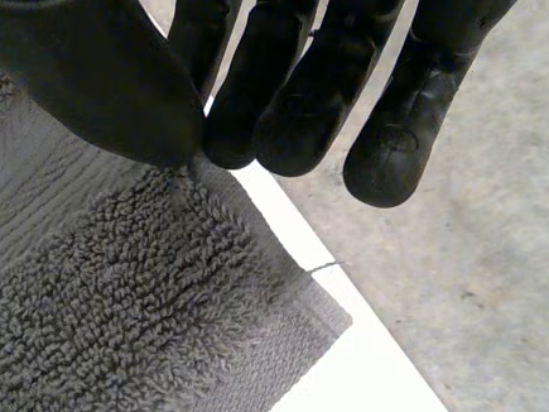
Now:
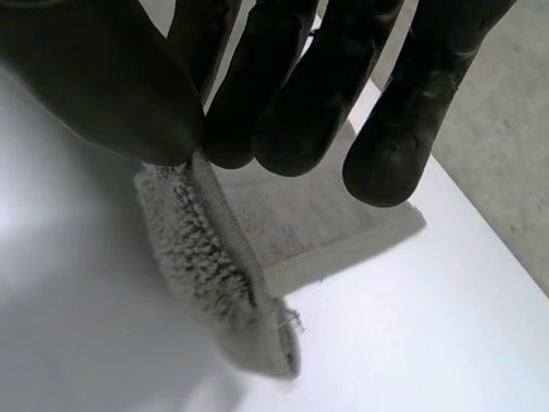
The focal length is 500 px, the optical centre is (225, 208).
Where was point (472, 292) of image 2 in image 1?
[344, 398]
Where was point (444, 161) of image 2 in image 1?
[336, 254]
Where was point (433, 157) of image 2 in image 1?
[326, 250]
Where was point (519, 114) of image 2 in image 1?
[399, 216]
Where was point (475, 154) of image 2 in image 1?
[363, 249]
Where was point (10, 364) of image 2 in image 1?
out of view
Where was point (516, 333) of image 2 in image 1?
out of view
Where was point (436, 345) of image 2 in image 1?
out of view
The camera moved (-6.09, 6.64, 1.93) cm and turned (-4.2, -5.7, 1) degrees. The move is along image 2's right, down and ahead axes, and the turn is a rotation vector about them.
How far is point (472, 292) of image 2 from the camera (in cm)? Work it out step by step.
Match in image 1: (344, 398)
Lens distortion: small
With the camera's turn undone = (344, 398) rotated by (4.2, 5.7, -1) degrees = (397, 359)
Parallax in x = 397 - 472 = -75 px
Pixels from centre = 397 - 225 = 172 px
Depth = (focal length · move right - pixels from centre · move ahead) / parallax = (500 · (-6.09) - 172 · 1.93) / (-75) = (-3045 - 331.96) / (-75) = -3376.96 / (-75) = 45.0 cm
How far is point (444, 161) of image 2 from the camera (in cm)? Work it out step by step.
Match in image 1: (336, 254)
Lens distortion: small
With the camera's turn undone = (336, 254) rotated by (4.2, 5.7, -1) degrees = (390, 216)
Parallax in y = 216 - 161 = 55 px
Pixels from centre = 216 - 208 = 8 px
Depth = (focal length · move down - pixels from centre · move ahead) / parallax = (500 · 6.64 - 8 · 1.93) / 55 = (3320 - 15.44) / 55 = 3304.56 / 55 = 60.1 cm
